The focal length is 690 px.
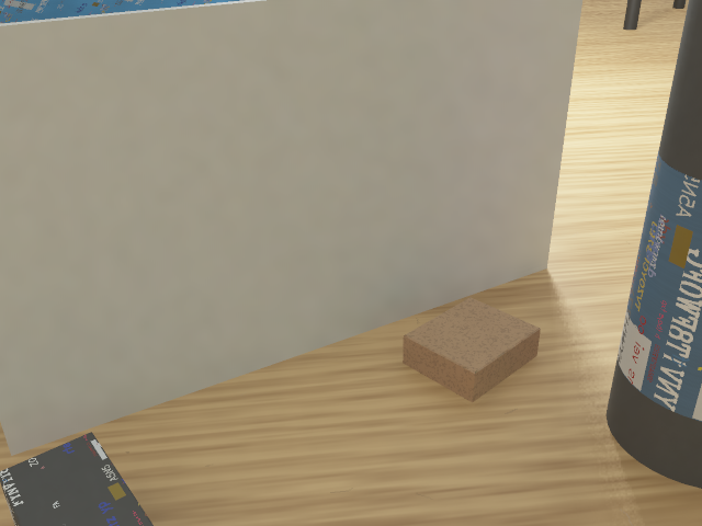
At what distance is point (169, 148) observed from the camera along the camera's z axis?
349 mm

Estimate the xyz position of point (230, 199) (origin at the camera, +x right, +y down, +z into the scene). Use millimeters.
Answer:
(-67, -35, 379)

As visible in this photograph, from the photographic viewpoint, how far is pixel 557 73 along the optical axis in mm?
473

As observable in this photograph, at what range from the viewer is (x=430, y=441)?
377 mm

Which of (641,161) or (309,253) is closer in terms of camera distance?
(309,253)

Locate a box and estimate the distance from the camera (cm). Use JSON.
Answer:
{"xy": [471, 347], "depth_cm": 41.6}

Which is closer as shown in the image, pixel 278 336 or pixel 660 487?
pixel 660 487

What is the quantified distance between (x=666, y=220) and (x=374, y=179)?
0.568 feet

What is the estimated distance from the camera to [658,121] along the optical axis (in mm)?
906

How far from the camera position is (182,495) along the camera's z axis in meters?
0.343

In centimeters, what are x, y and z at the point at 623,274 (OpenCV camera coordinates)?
(21.2, 0.9, 54.1)

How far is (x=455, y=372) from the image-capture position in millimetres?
406

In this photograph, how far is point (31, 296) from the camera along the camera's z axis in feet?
1.118

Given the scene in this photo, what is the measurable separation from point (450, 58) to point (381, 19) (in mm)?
58

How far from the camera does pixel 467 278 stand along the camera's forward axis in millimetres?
507

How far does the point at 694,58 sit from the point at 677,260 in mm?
87

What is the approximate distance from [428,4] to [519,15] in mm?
73
